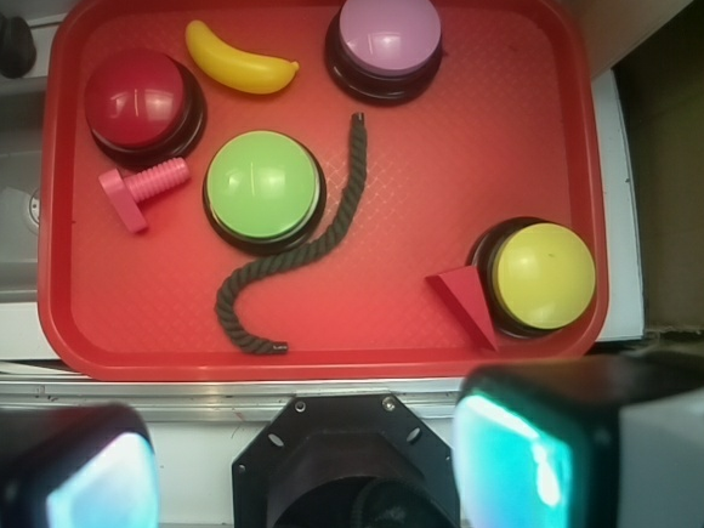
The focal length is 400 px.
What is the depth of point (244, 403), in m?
0.284
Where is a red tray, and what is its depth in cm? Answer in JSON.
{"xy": [427, 330], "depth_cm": 28.8}
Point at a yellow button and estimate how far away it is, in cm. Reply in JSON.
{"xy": [544, 274], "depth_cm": 25.9}
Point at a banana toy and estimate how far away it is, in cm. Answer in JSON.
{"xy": [240, 60], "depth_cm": 27.2}
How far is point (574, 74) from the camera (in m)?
0.289
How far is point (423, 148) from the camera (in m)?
0.295
